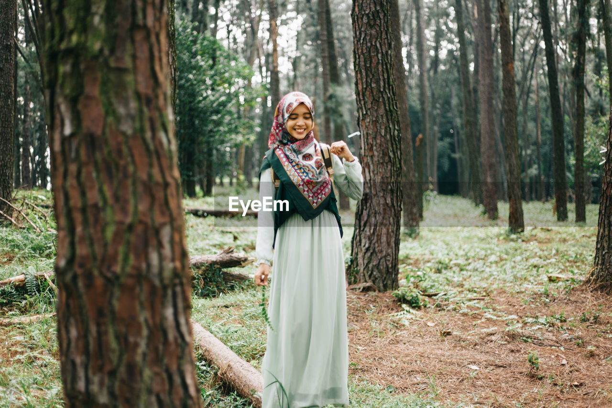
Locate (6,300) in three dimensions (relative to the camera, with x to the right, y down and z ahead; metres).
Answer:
(-2.89, 0.93, 4.17)

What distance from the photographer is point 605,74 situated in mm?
19875

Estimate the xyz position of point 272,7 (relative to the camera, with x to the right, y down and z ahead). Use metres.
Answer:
(-1.29, -7.54, 16.56)

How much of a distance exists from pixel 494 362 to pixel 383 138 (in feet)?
8.87

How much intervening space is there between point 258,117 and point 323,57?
3088 cm

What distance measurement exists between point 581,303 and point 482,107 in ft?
37.7

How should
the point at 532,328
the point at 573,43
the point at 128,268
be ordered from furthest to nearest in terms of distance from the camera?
the point at 573,43, the point at 532,328, the point at 128,268

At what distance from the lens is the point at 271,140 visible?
290 centimetres

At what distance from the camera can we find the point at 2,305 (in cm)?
415

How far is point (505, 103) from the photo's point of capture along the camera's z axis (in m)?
10.8

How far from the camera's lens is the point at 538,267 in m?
6.75

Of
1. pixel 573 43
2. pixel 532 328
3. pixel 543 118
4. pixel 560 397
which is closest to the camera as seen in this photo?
pixel 560 397

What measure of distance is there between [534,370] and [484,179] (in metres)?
12.0

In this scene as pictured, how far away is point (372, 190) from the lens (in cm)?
526

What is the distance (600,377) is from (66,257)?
3.87m

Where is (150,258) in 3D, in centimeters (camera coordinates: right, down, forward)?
(-47, 16, 130)

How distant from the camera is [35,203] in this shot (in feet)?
25.0

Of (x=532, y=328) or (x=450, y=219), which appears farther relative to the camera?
(x=450, y=219)

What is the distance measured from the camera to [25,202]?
6789mm

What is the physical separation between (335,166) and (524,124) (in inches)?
1059

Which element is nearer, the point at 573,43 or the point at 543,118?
the point at 573,43

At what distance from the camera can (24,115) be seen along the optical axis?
14898 mm
